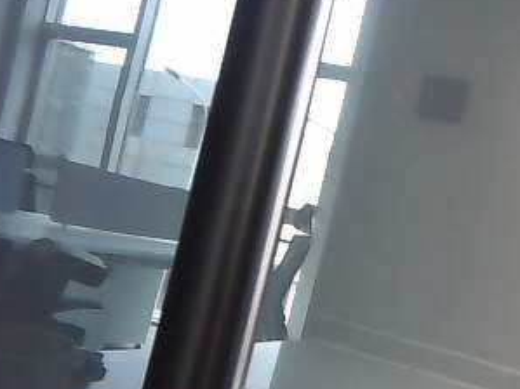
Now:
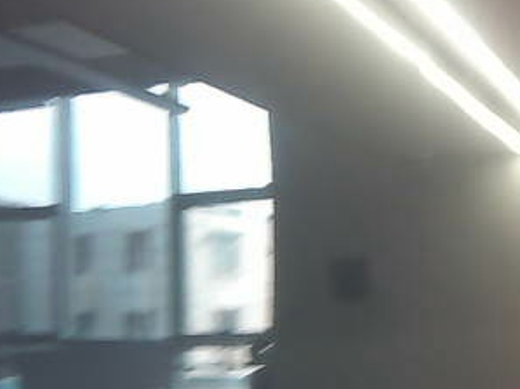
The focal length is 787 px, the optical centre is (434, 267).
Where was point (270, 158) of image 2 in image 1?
out of view
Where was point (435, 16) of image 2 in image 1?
out of view
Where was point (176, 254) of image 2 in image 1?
out of view
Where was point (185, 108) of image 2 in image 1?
out of view
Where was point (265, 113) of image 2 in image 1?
out of view
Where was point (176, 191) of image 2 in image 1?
out of view
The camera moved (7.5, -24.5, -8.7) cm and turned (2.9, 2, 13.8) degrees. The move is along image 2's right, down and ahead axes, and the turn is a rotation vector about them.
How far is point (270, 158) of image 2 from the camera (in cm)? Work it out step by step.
Match in image 1: out of view, so can't triangulate
Estimated depth ≈ 59.7 cm
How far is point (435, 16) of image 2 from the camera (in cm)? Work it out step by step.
Match in image 1: out of view, so can't triangulate
Estimated depth ≈ 76.2 cm
